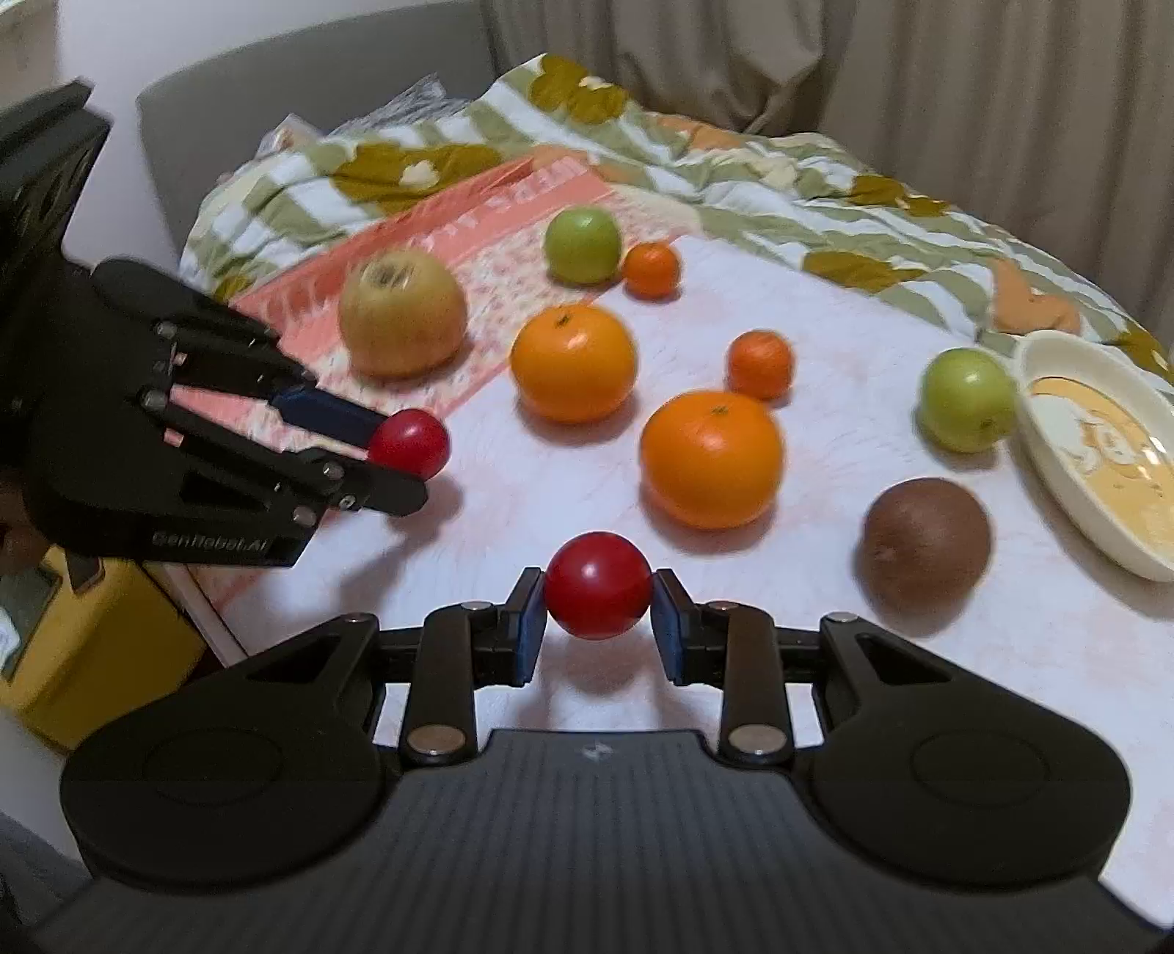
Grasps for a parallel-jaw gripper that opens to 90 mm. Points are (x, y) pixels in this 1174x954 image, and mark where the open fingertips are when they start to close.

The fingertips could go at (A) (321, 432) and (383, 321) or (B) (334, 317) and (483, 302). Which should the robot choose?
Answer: B

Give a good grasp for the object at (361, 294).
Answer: [[328, 331], [478, 314]]

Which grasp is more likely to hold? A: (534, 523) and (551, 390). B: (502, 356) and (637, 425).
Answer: B

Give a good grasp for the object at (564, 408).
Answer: [[498, 370], [652, 382]]

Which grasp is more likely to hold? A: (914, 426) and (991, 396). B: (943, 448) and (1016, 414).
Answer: A

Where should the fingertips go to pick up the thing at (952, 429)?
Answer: [[927, 357], [993, 476]]

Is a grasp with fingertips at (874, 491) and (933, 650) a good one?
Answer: Yes

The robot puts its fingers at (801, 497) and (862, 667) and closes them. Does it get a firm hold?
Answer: No

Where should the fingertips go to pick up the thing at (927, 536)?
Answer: [[846, 502], [978, 619]]

